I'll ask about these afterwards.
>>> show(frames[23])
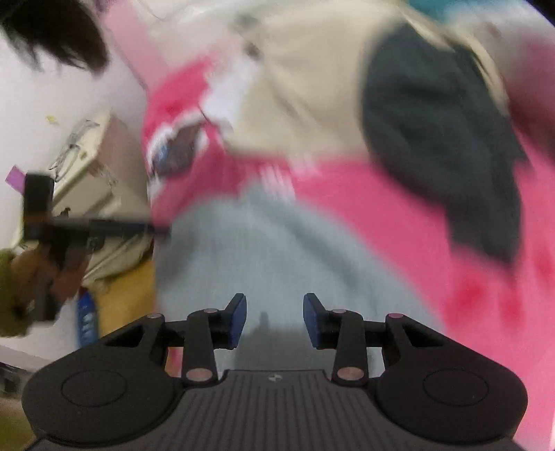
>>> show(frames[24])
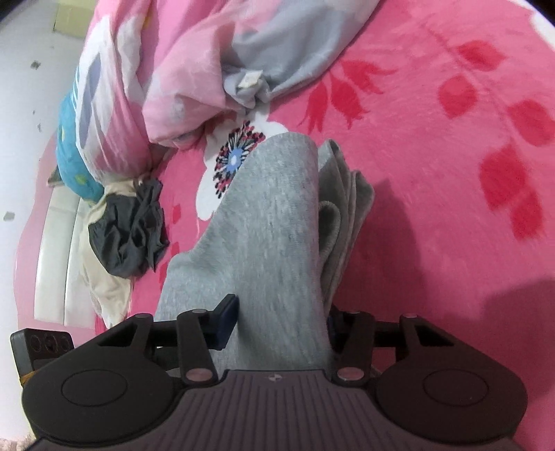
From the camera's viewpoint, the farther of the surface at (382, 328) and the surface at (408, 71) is the surface at (408, 71).
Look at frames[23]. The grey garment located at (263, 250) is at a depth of 29.8 centimeters.
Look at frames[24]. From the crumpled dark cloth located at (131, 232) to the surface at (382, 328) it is 65.7 centimeters.
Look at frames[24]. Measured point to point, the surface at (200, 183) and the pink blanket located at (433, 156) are 41.1 centimeters apart.
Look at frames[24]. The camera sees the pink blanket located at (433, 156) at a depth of 18.9 centimeters.
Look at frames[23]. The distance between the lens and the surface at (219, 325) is 9.3 centimeters.
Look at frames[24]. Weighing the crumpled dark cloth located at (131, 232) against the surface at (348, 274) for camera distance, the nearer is the surface at (348, 274).
